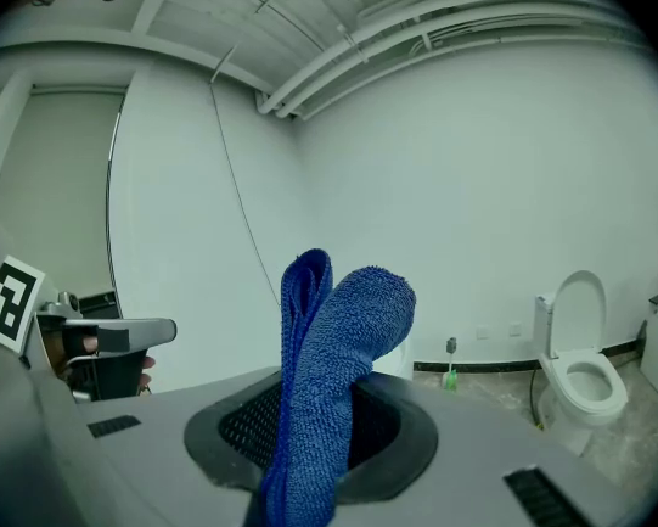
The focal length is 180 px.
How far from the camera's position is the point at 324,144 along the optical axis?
1707mm

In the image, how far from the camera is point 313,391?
6.6cm

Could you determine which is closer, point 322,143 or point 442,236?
point 442,236

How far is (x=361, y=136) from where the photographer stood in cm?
150.6

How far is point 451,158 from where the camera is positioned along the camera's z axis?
1.159 m

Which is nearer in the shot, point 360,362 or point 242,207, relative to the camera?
point 360,362

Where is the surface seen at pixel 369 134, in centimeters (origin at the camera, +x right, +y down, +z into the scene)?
(36.8, -115.1, 146.9)

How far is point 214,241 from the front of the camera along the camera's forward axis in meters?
0.972

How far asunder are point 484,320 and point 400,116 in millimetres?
1749

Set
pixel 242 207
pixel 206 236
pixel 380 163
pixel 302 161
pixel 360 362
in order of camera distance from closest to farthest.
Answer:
1. pixel 360 362
2. pixel 206 236
3. pixel 242 207
4. pixel 380 163
5. pixel 302 161

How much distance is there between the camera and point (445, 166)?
119.1 cm

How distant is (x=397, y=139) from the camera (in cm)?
135.5

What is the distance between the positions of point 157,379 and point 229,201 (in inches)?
43.58

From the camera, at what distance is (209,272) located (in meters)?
0.910

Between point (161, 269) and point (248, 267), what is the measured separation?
0.522 metres

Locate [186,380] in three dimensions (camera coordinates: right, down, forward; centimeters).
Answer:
(-70.6, 57.4, 65.4)

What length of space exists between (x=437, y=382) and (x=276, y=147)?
8.218 ft

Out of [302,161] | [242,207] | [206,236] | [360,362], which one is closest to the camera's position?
[360,362]

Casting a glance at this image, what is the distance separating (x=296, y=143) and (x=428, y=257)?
1813 millimetres

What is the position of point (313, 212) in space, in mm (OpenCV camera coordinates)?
(-156, -520, 1836)

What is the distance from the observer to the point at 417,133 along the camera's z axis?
1.259m

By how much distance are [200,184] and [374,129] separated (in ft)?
4.780
